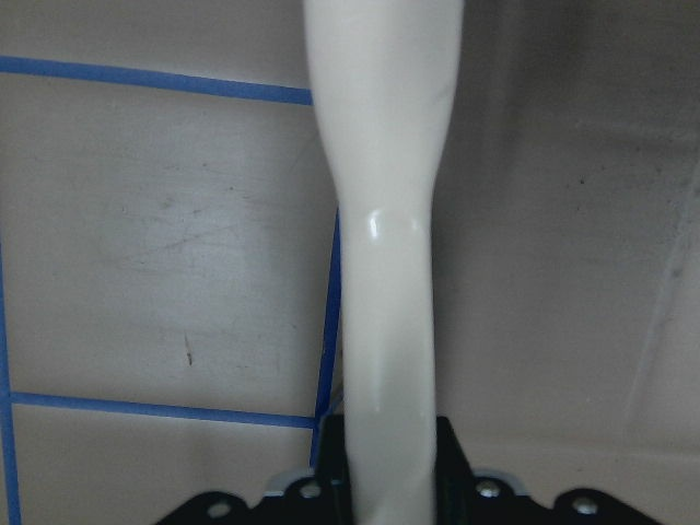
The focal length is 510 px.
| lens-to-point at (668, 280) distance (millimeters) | 367 |
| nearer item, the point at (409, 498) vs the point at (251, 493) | point at (409, 498) |
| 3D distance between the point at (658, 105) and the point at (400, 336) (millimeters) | 302 |
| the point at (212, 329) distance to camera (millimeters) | 372 |
